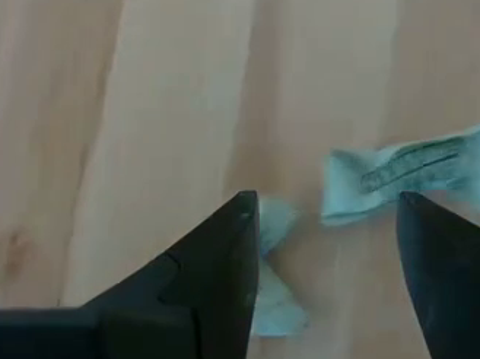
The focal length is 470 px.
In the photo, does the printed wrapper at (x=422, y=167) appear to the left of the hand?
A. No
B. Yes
A.
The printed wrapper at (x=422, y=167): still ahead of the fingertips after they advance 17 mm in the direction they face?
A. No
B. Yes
B.
